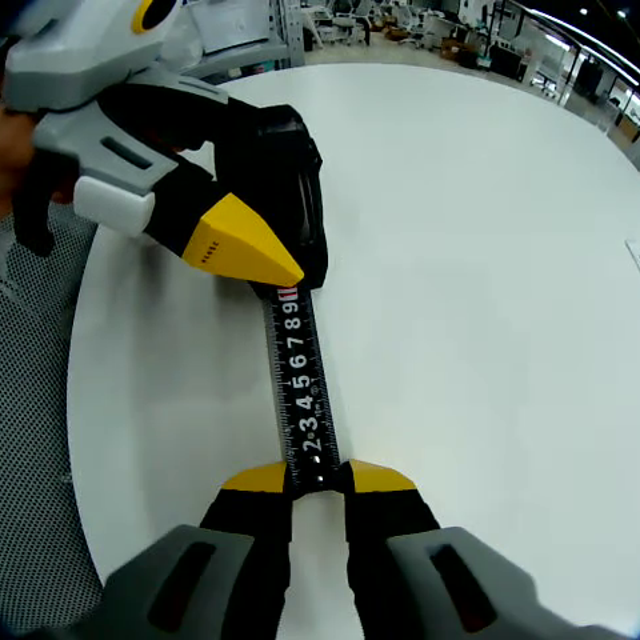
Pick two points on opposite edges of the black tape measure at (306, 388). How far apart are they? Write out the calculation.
Actual span ≈ 2.3 cm
Endpoints: (274, 395), (326, 385)
Span in the image = √((326 - 274)² + (395 - 385)²) = 53 px
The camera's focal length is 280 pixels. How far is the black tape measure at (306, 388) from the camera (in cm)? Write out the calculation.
Distance = focal length · actual span / span in the image = 280 · 2.3 / 53 = 12.2 cm
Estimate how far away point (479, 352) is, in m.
0.141
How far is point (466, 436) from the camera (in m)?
0.126
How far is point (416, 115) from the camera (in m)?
0.236
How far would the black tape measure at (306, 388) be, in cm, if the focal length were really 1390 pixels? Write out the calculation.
Distance = focal length · actual span / span in the image = 1390 · 2.3 / 53 = 60.3 cm
